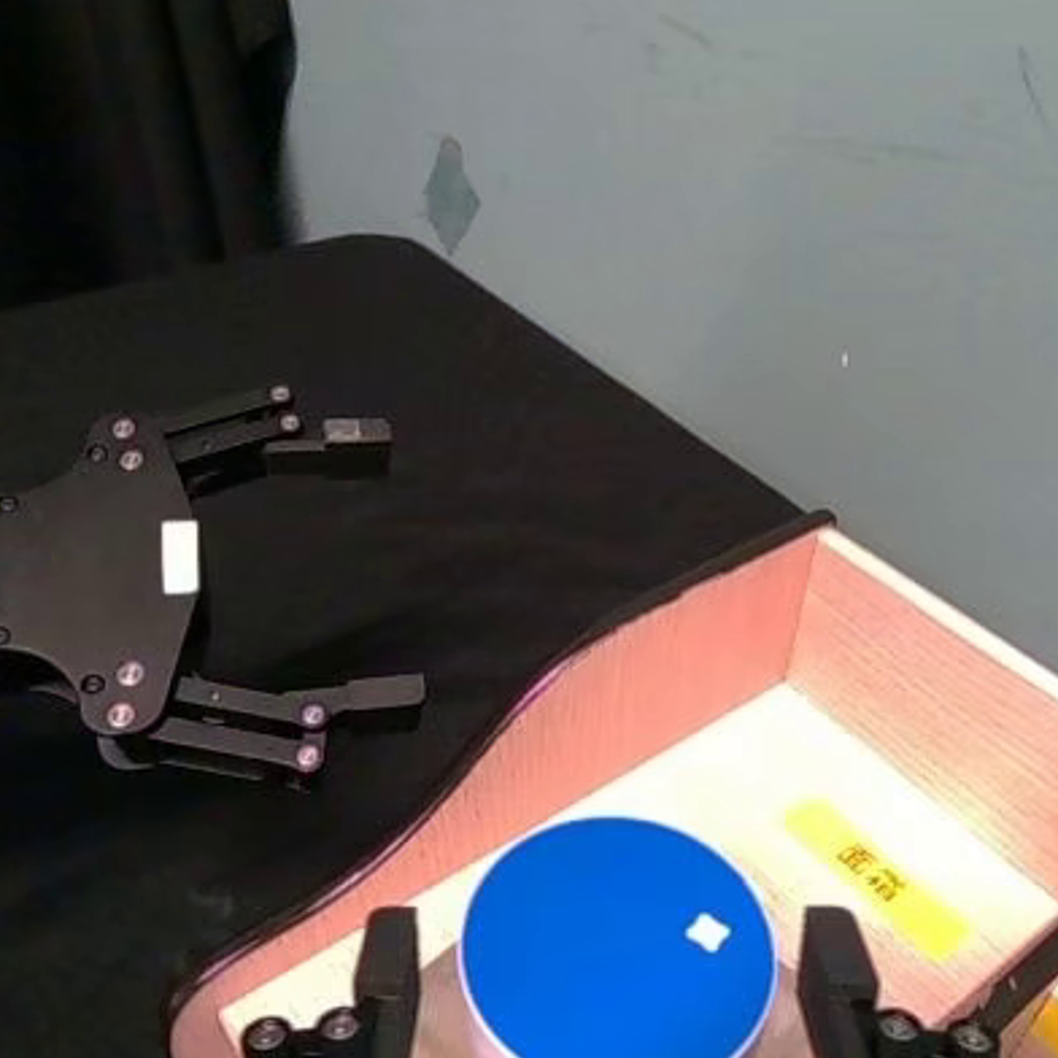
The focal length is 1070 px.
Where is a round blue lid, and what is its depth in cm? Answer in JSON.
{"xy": [614, 940], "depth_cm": 15.6}
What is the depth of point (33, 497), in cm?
25.8
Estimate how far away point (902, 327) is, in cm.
43.4
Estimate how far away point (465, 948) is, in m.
0.157
